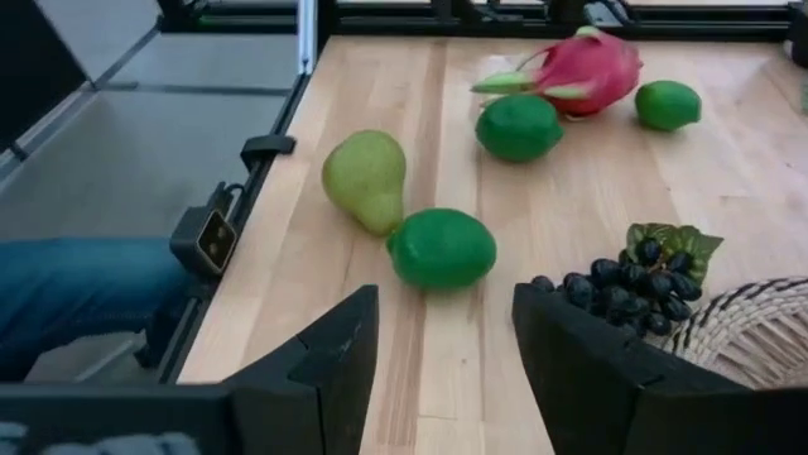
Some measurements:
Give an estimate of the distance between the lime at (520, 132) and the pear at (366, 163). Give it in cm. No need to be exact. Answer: 16
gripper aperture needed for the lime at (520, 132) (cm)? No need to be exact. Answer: 7
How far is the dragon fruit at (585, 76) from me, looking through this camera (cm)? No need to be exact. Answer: 43
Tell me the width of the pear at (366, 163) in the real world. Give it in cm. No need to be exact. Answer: 8
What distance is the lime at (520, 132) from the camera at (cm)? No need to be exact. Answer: 40
